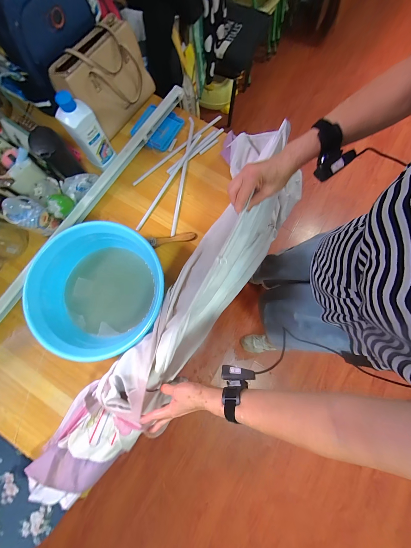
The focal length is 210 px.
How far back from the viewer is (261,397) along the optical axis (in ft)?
1.297

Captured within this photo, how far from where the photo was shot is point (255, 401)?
39.1 cm

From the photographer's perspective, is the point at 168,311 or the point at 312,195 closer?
the point at 168,311

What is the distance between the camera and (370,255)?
0.337 metres

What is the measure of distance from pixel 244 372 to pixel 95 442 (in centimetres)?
44.7

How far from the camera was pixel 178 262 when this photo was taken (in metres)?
0.690

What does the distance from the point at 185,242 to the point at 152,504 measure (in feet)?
4.672

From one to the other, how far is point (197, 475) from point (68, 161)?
1.567 metres

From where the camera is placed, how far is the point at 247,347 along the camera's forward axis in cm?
127.5

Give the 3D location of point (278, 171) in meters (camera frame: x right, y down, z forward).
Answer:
(0.137, -0.194, 0.398)

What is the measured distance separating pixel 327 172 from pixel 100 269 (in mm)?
625

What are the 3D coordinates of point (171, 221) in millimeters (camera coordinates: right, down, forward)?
(-113, -175, 710)

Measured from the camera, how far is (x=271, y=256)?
2.892ft

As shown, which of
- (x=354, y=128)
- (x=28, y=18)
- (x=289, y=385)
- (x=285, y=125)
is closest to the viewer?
(x=354, y=128)

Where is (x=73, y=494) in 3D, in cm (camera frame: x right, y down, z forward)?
(-33.3, 55.4, 55.3)

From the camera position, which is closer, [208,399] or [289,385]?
[208,399]

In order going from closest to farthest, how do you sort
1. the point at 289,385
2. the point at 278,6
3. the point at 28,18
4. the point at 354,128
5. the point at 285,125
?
the point at 354,128, the point at 285,125, the point at 28,18, the point at 289,385, the point at 278,6

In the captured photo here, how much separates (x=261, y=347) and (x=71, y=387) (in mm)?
936

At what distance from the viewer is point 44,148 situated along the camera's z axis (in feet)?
1.802

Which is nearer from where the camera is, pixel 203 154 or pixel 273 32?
pixel 203 154

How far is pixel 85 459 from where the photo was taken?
1.854 ft

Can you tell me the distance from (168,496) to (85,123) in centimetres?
168.6

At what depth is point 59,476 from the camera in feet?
1.778
